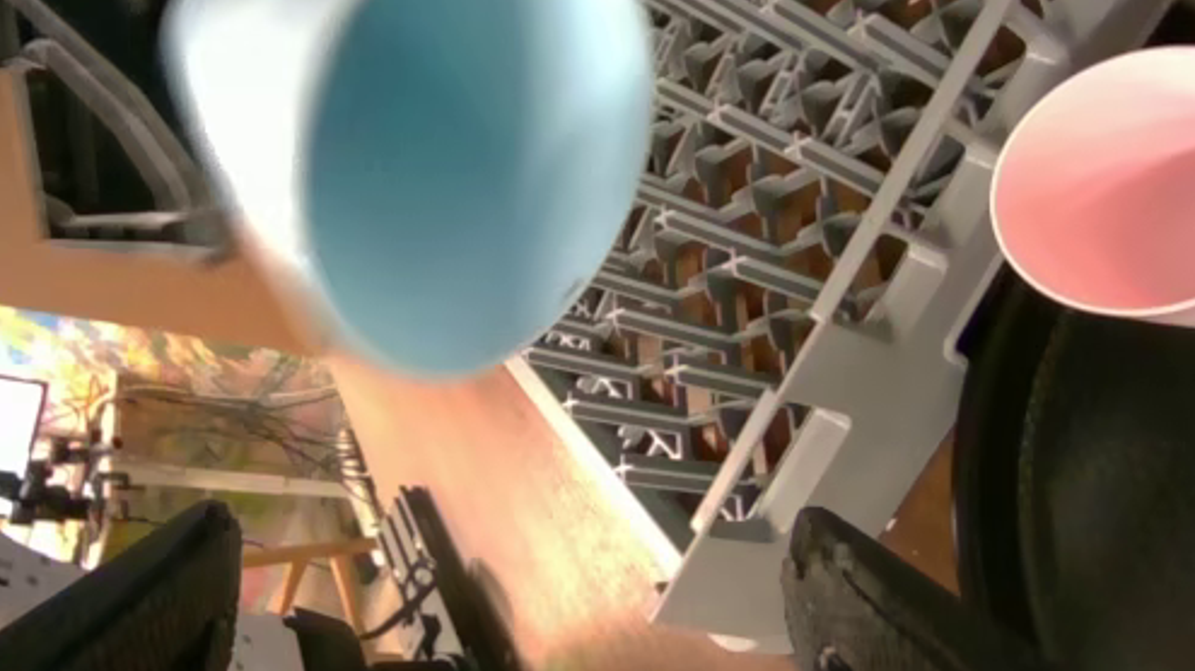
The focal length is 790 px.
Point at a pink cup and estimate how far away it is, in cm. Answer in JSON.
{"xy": [1138, 182], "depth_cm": 23.9}
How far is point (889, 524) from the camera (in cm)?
34.0
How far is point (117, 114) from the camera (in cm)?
17.6
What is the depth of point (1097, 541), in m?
0.274
